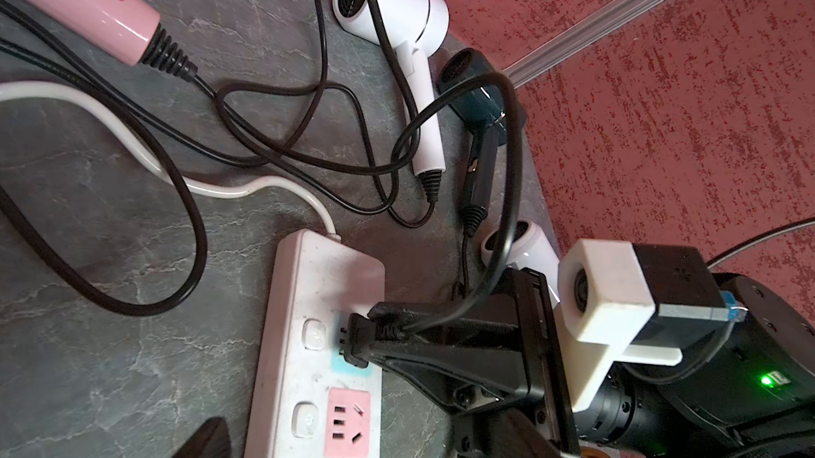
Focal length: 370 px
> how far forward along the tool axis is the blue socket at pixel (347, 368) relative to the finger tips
Roughly 101 millimetres ahead of the tips.
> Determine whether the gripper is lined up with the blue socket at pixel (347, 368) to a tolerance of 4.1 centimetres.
no
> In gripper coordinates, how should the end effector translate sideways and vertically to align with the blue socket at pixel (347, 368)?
It's 10 millimetres to the left and 87 millimetres down in the gripper's frame.
